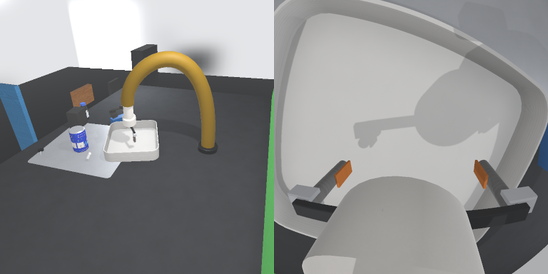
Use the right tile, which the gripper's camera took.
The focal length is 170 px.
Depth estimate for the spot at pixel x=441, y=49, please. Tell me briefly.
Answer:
Around 14.9cm.
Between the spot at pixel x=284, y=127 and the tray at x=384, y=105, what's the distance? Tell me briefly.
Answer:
About 11.8cm, straight-line.
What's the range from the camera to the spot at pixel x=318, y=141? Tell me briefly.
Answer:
Estimated at 16.0cm.
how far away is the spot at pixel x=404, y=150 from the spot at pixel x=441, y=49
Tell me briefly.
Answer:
Best guess: 11.3cm.
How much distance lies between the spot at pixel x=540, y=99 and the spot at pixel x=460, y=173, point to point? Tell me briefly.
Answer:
Approximately 13.5cm.
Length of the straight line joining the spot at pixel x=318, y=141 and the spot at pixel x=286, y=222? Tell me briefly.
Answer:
Approximately 11.4cm.
